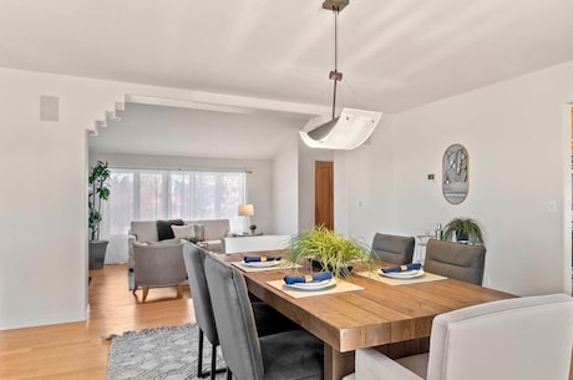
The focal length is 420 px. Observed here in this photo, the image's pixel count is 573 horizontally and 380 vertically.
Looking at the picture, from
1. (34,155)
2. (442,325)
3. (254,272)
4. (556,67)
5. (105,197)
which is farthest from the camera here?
(105,197)

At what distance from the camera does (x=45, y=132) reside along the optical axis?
14.2 ft

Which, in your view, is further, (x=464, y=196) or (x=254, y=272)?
(x=464, y=196)

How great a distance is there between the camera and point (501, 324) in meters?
1.14

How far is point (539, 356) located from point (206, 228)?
733 centimetres

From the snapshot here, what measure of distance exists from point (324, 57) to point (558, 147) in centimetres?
225

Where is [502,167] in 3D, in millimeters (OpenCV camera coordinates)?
(2250, -233, 4220)

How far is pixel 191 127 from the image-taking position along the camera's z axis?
776 cm

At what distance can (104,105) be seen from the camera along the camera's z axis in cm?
448

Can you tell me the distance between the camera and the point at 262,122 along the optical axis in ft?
26.1

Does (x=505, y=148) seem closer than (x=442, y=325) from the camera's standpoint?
No

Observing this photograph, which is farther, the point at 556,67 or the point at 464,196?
the point at 464,196

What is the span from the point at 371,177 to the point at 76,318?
3955 millimetres

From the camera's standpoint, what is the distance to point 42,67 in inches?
162

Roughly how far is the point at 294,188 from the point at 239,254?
5.05 meters

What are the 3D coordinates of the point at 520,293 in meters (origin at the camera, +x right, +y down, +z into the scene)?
(2.33, 1.03, 4.02)

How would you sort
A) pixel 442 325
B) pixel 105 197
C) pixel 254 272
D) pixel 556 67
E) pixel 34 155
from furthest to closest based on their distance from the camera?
pixel 105 197, pixel 34 155, pixel 556 67, pixel 254 272, pixel 442 325

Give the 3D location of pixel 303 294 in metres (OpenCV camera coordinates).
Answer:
(0.08, 0.48, 1.93)

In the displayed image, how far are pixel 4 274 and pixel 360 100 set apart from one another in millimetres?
4088

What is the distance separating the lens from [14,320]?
419 centimetres

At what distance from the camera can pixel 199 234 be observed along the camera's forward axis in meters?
7.49

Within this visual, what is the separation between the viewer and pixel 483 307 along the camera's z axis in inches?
46.7

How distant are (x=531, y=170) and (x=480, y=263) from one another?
6.63 feet
